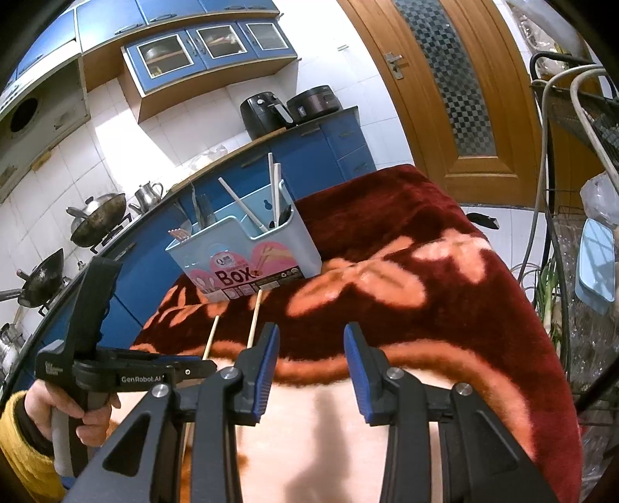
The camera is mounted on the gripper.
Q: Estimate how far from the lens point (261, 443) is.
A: Roughly 133 mm.
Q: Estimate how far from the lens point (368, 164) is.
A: Roughly 1452 mm.
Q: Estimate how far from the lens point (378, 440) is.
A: Roughly 107 mm.
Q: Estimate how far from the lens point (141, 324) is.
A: Roughly 667 mm.
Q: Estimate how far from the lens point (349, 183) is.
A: Roughly 507 mm.
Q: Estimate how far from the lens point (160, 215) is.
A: Roughly 683 mm.
